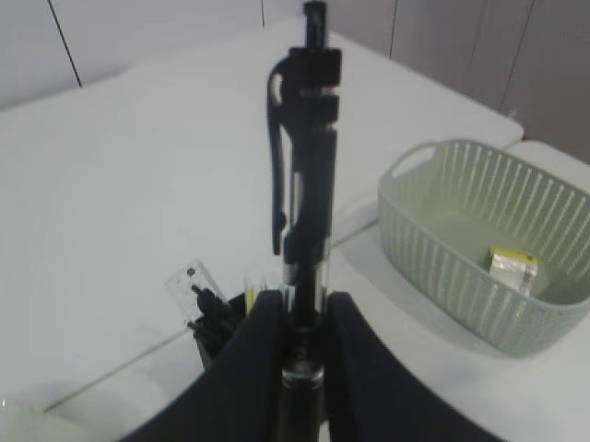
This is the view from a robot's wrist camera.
[request] Would you say the pen at (x=303, y=197) lies more than 60 mm from where the camera is?
[reply] yes
[request] What's the z-distance of point (x=41, y=68) from the camera? Give it in millimetres. Number only.
[reply] 797
[request] Who's farther from the camera here, point (x=93, y=68) or point (x=14, y=397)?
[reply] point (x=93, y=68)
